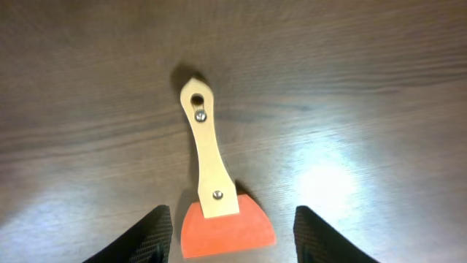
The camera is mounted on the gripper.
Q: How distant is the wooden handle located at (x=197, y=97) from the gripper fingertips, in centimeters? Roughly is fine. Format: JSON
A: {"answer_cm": 11}
